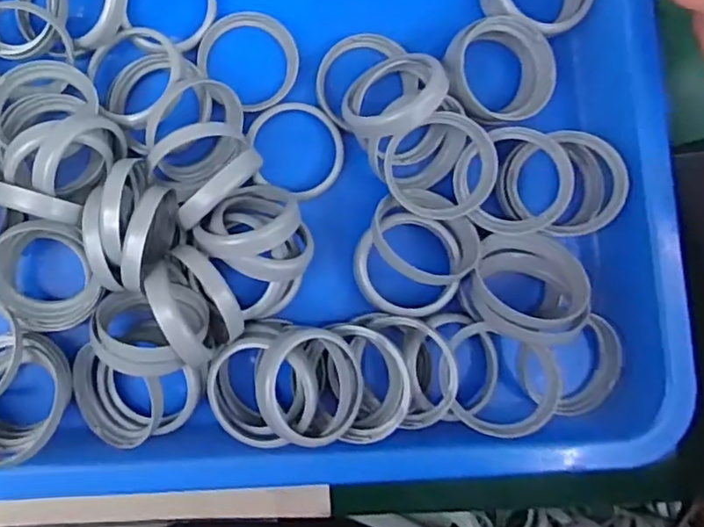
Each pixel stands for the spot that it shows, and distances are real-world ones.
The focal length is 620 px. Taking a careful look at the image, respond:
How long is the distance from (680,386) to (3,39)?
429mm

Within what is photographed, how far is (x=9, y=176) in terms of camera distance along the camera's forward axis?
11.45 inches

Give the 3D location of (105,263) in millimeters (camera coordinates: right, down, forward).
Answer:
(-125, 0, 295)

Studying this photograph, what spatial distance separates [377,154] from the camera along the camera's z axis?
0.35 m

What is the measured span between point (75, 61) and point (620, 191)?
1.039 ft

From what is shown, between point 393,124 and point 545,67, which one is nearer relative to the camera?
point 393,124

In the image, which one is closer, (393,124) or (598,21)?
(393,124)

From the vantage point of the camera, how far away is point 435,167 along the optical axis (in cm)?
38.2

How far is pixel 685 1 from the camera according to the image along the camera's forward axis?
33.9 cm

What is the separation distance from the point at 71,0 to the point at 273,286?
0.21 meters

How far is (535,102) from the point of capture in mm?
381

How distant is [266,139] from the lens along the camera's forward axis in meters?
0.36

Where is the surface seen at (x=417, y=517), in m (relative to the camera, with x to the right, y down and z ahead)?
(0.044, 0.199, 0.543)

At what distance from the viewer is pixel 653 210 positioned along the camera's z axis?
15.07 inches

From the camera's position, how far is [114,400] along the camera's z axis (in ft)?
1.11

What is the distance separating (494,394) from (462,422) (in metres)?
0.03

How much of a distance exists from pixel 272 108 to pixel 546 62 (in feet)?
0.52

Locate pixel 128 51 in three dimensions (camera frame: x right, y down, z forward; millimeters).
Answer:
(-135, -129, 343)

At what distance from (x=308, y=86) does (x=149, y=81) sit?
9.7cm

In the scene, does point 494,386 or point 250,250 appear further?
point 494,386

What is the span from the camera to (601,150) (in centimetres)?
38.3
